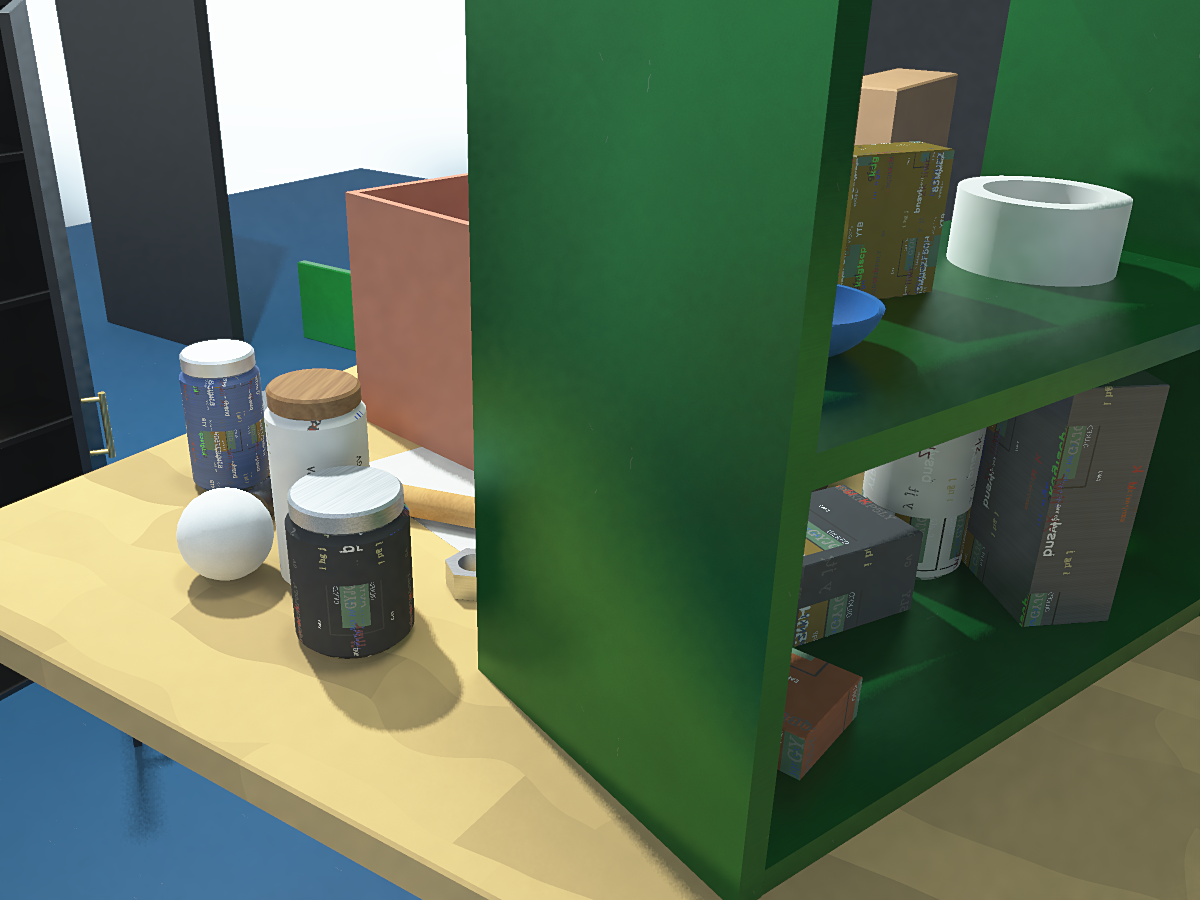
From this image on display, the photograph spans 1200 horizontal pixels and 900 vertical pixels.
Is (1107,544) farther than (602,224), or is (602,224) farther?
(1107,544)

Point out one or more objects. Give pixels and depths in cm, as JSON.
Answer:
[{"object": "box", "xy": [894, 218], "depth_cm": 62.5}, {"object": "ball", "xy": [225, 534], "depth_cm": 76.0}]

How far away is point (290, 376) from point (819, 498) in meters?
0.379

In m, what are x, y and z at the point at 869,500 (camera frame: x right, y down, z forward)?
(0.190, 0.036, 0.772)

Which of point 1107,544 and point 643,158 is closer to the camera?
point 643,158

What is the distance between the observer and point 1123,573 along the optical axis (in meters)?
0.811

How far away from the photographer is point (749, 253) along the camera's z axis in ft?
1.389

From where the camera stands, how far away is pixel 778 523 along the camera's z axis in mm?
446

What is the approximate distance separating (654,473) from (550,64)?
0.192 meters

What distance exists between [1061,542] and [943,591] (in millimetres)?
95

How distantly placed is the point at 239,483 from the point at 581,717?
17.12 inches

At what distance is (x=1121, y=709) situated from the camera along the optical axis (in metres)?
0.691

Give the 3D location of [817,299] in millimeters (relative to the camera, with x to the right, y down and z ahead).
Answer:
(81, -56, 410)

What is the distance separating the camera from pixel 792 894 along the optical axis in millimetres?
547

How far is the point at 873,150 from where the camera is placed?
614 mm

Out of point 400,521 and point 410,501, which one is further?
point 410,501

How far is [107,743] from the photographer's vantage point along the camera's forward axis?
6.437 ft

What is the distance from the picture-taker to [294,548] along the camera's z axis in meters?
0.687
